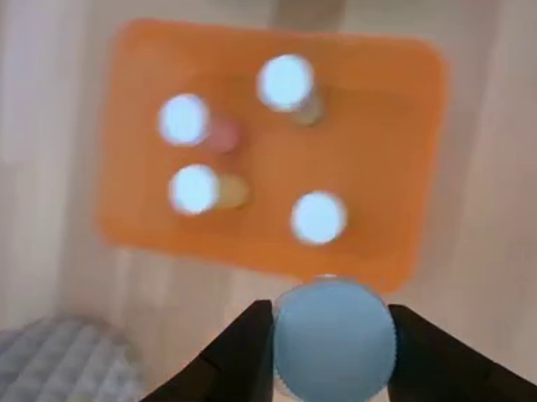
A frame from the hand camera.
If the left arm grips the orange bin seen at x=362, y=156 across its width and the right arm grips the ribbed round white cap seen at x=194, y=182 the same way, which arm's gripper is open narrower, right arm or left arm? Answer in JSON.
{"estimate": "right arm"}
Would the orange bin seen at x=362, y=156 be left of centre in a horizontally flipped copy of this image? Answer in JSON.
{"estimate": "yes"}
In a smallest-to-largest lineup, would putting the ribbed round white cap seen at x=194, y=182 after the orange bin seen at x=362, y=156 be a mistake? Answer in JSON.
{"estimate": "yes"}
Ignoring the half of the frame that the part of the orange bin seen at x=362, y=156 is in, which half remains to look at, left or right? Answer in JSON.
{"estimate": "left"}
